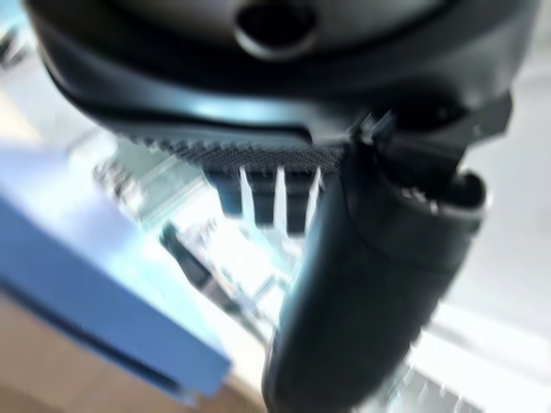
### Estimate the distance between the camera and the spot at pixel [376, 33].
4.1cm, roughly.

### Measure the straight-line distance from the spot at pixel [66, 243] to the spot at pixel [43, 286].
Approximately 2.3cm.

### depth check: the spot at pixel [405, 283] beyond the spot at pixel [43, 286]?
no

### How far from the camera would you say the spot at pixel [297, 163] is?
Around 10.0cm.

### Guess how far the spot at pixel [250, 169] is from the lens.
Looks like 12.0cm.

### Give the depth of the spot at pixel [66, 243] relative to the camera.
Somewhere near 13.6cm.

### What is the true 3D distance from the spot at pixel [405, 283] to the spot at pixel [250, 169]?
roughly 8.3cm

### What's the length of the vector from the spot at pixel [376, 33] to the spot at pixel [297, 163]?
They're about 6.0cm apart.

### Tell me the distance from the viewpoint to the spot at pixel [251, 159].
About 9.4cm from the camera.

